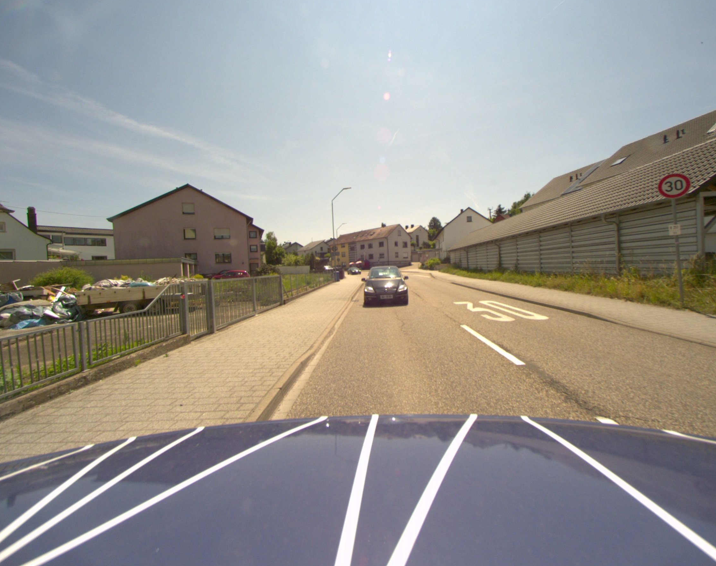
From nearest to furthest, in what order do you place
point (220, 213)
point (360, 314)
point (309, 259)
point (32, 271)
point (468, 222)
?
point (360, 314) → point (32, 271) → point (220, 213) → point (468, 222) → point (309, 259)

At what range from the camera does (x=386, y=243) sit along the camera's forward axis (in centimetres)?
7128

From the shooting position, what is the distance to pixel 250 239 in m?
40.1

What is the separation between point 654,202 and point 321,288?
58.1ft

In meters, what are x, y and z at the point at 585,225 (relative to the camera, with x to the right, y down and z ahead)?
(9.85, -2.49, 11.83)

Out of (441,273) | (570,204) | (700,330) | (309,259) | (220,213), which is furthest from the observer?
(309,259)

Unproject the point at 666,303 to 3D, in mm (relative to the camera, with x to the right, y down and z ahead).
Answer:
(7868, 517, 6936)

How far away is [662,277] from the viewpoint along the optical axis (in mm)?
8577

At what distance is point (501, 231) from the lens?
2190 centimetres

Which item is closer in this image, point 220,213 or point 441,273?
point 441,273

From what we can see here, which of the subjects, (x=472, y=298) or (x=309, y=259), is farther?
(x=309, y=259)

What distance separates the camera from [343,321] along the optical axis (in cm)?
922

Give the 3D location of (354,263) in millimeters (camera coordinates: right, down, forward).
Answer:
(-753, -5251, 74971)

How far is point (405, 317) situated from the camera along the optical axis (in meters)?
9.15

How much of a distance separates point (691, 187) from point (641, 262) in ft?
8.63

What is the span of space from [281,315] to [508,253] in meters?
16.4

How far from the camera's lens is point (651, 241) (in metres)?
8.90

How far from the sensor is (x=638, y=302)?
7.74 meters

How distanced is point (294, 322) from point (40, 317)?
8.19 meters

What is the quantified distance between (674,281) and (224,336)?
12.0 metres

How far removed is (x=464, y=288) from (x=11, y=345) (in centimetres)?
1696

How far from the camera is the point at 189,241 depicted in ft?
111

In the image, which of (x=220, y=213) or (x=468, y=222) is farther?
(x=468, y=222)
